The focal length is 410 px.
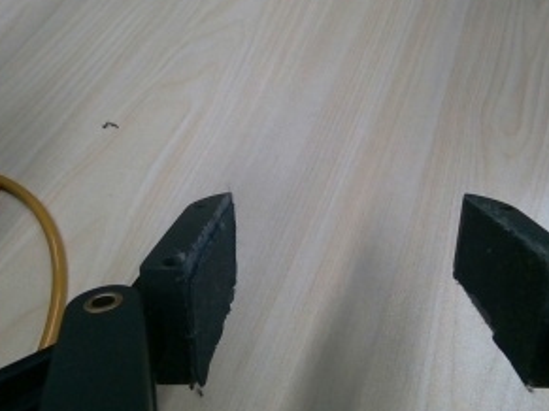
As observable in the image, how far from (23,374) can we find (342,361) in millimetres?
114

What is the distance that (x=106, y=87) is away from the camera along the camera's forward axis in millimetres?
233

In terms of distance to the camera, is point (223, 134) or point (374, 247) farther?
point (223, 134)

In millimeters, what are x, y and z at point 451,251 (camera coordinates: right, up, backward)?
(76, -20, -168)

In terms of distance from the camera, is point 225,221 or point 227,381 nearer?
point 225,221

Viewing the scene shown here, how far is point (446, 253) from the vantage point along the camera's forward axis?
0.17 m

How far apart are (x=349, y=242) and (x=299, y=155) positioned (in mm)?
51

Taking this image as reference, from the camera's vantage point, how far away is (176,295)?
0.07 m

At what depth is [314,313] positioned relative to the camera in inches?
6.43

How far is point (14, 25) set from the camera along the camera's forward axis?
267mm

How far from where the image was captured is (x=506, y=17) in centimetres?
22.9

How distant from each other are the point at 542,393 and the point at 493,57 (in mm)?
171

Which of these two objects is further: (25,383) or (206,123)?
(206,123)

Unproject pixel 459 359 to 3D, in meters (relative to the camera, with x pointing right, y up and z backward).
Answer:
(0.070, -0.058, -0.149)

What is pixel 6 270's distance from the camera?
7.37 inches

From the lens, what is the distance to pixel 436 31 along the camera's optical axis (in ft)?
0.75

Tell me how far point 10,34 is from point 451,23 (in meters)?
0.27

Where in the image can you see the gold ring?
[53, 246]
